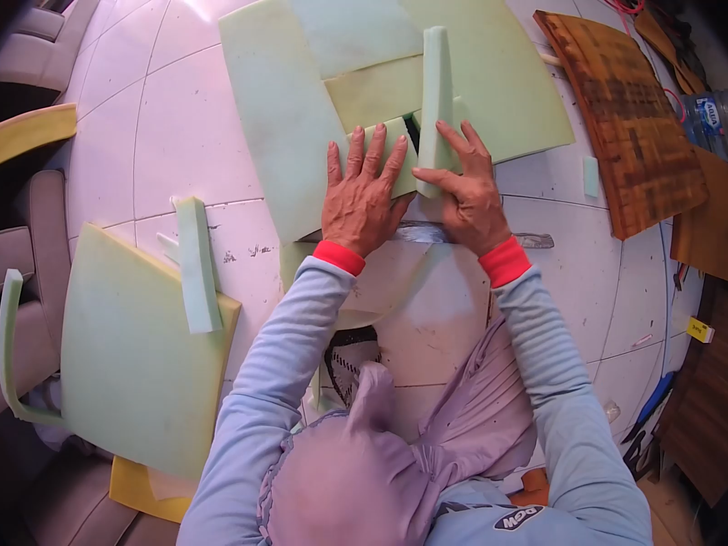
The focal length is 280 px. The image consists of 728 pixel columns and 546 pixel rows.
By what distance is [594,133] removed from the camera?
0.39 m

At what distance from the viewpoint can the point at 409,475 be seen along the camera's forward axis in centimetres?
18.9

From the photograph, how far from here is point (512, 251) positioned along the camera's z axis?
315 millimetres

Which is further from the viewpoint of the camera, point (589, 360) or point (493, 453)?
point (589, 360)

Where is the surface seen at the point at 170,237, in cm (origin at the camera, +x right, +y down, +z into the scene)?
(-42.9, -8.3, 51.0)

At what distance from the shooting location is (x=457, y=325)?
1.745 feet

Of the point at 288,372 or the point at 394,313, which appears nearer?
the point at 288,372

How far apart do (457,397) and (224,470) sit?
0.40 m

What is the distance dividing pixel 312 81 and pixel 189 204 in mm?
322

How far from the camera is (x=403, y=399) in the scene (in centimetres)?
56.9

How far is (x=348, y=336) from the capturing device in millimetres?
525

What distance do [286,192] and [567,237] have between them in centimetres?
56.2

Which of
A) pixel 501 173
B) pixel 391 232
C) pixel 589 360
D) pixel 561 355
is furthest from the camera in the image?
pixel 589 360

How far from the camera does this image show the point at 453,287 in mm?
517

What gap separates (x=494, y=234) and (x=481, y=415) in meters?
0.29

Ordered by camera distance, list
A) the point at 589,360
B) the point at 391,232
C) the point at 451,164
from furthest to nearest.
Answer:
the point at 589,360, the point at 391,232, the point at 451,164

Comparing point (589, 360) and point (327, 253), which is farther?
point (589, 360)

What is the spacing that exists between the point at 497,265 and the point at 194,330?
517 millimetres

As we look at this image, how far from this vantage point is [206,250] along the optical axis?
0.47 meters

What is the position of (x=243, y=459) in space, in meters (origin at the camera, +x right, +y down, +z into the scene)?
(-0.118, 0.180, 0.209)

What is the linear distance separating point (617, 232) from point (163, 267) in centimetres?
102.4

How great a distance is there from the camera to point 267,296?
20.96 inches

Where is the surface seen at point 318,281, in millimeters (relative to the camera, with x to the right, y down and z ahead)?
(-57, 10, 347)
